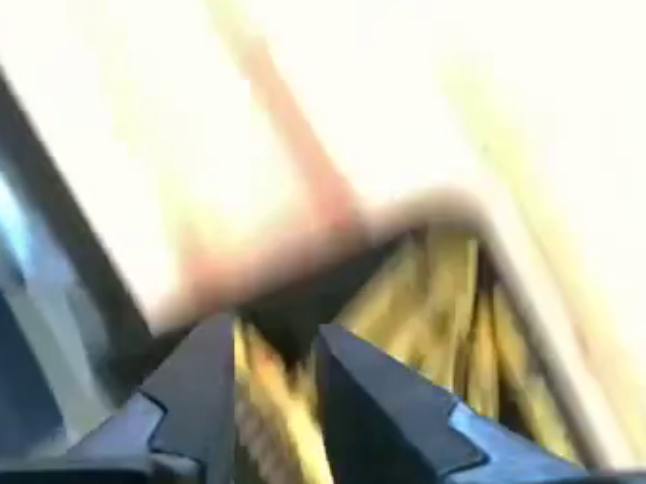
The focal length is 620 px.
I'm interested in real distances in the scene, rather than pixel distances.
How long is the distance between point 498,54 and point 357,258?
0.225 feet

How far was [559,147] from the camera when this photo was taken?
165 millimetres

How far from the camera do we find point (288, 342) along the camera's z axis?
0.200m

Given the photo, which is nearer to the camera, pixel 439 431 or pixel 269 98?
pixel 439 431

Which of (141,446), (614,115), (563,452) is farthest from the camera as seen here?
(563,452)

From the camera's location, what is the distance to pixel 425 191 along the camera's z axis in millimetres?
180

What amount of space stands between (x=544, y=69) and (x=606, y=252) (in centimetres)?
5.0

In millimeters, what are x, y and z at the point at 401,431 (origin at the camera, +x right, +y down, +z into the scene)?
(8, 21, 71)

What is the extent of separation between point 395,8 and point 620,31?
5.2 cm

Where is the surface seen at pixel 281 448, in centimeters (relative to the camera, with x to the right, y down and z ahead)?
(-1.4, 6.5, 19.5)

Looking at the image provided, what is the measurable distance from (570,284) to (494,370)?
1.22 inches

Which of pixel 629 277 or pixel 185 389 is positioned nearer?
pixel 185 389

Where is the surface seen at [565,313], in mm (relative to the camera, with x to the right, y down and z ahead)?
(65, 20, 181)

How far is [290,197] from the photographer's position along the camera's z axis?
0.632ft

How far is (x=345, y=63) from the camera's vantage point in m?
0.173

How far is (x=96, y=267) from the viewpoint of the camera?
0.227 m

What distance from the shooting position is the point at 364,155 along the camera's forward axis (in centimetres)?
18.1

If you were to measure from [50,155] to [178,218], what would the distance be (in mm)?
56

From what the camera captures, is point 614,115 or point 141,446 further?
point 614,115

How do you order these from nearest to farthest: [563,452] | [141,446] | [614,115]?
1. [141,446]
2. [614,115]
3. [563,452]

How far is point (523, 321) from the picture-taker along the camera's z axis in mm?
184

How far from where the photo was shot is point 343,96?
6.96 inches
